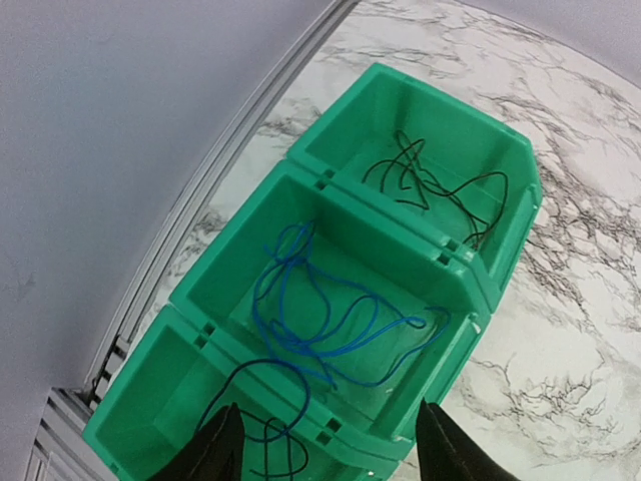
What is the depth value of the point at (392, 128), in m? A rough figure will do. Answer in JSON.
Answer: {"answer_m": 0.29}
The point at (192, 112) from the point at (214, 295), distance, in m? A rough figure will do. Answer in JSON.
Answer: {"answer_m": 0.21}
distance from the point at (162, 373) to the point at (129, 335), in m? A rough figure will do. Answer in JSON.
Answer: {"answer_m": 0.11}
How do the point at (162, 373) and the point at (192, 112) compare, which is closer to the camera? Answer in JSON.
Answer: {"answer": "point at (162, 373)"}
